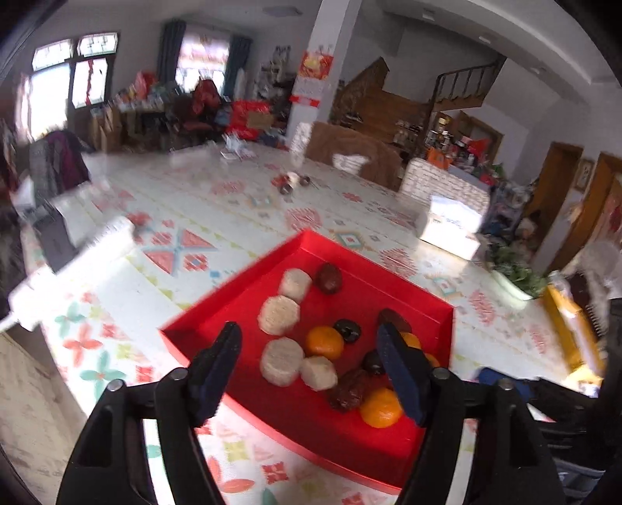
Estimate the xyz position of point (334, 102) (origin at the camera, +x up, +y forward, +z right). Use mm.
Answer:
(2218, 2777, 335)

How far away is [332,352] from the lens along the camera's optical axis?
7.85 inches

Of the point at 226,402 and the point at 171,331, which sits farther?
the point at 171,331

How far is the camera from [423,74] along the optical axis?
3.314 metres

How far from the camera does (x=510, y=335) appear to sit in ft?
0.972

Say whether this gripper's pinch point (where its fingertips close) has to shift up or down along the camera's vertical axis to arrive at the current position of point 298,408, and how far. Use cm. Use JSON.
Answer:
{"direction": "down", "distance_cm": 8.5}

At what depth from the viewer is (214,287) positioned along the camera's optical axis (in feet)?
0.839

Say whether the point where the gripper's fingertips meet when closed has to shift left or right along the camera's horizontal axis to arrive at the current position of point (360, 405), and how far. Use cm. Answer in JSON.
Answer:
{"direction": "right", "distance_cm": 4.1}

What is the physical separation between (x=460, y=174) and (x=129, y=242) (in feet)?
10.197

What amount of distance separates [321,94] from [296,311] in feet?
8.716

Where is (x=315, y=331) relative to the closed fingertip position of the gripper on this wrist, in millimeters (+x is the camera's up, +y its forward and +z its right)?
(-27, 77, 5)

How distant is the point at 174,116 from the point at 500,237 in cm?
517.7

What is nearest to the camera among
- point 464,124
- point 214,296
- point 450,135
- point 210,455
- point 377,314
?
point 210,455

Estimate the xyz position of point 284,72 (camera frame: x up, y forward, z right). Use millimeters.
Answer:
(5056, 4891, -685)

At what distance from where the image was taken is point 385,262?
0.377m

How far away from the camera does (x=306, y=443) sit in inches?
5.73

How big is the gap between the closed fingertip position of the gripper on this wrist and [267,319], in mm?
92

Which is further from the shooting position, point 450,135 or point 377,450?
point 450,135

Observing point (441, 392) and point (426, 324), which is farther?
point (426, 324)

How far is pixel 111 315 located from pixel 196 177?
401 mm

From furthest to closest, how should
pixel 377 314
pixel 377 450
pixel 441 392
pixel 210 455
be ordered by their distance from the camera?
1. pixel 377 314
2. pixel 377 450
3. pixel 210 455
4. pixel 441 392

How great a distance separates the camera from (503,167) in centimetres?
328.5

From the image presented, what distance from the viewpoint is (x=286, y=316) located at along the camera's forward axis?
0.218m

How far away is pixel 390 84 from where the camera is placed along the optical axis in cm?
375.1

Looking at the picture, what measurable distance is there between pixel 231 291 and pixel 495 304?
0.462 m

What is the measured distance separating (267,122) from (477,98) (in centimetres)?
409.8

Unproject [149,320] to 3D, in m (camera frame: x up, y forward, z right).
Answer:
(-0.059, 0.197, -0.163)
